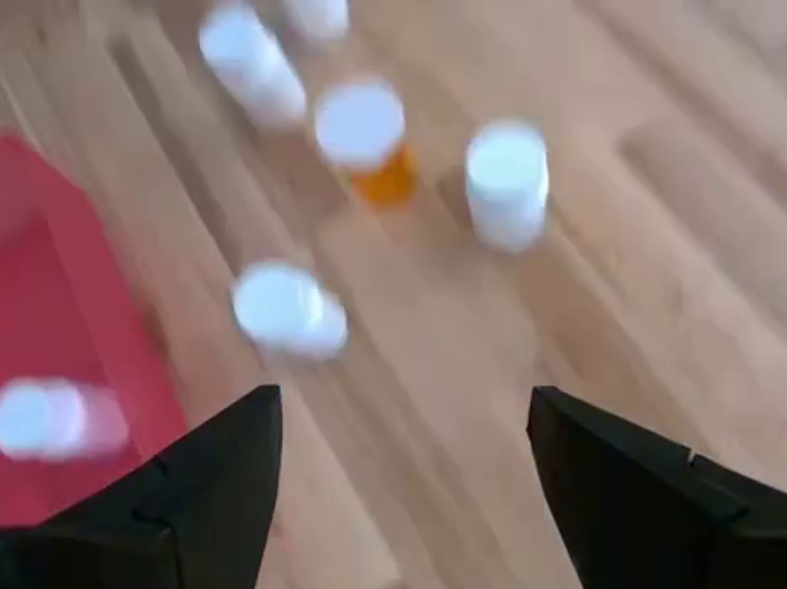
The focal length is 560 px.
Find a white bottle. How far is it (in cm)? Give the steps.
Position in the image: (241, 50)
Edges: (227, 90), (280, 48)
Size in pixels = √((280 - 227)² + (90 - 48)²) = 68 px
Actual size ≈ 3.8 cm
Distance from the camera = focal length × actual size / size in pixels = 560 × 3.8 / 68 = 31.3 cm
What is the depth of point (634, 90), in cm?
31.4
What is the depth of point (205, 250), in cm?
36.1
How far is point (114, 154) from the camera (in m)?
0.40
